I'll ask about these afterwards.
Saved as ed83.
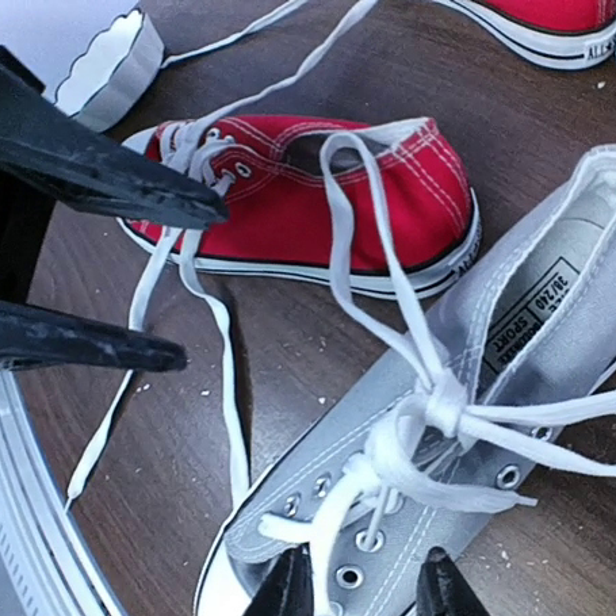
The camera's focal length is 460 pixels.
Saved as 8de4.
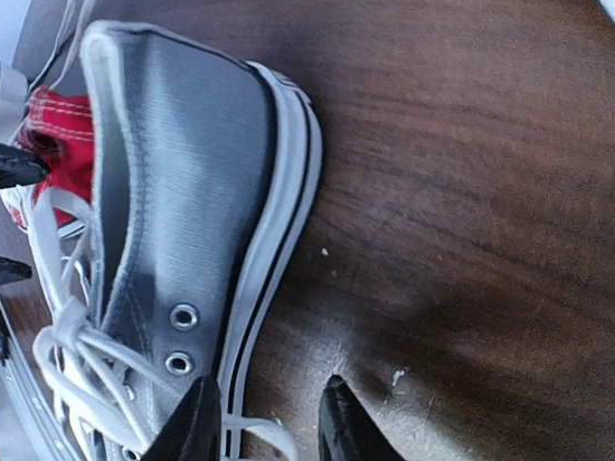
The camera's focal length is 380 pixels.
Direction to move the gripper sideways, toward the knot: left.
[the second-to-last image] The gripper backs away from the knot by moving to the left.
